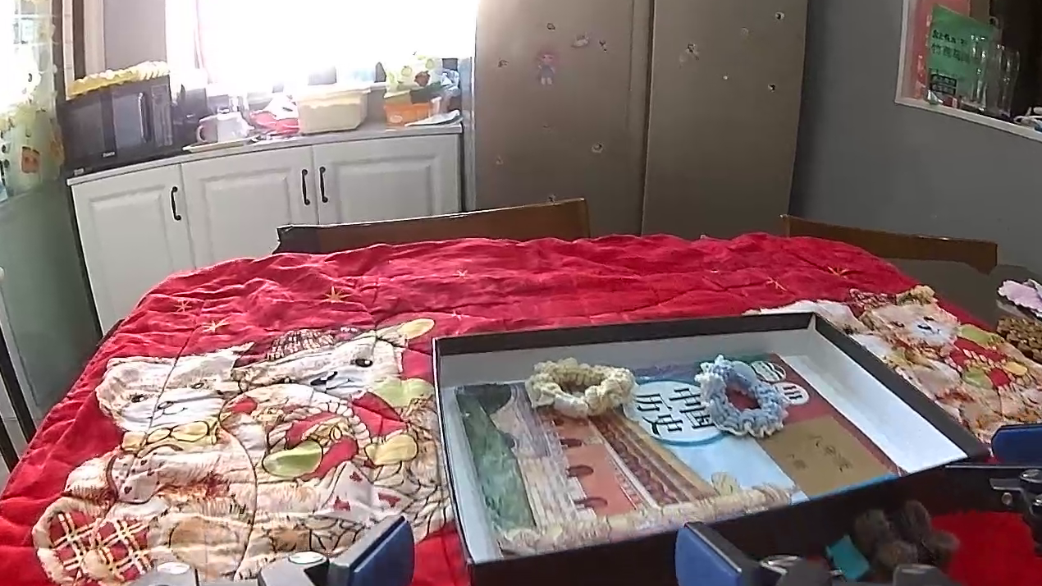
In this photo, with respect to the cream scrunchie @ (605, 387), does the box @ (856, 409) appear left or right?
right
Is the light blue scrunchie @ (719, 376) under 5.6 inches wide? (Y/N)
Y
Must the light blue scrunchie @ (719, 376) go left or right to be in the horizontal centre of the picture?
left
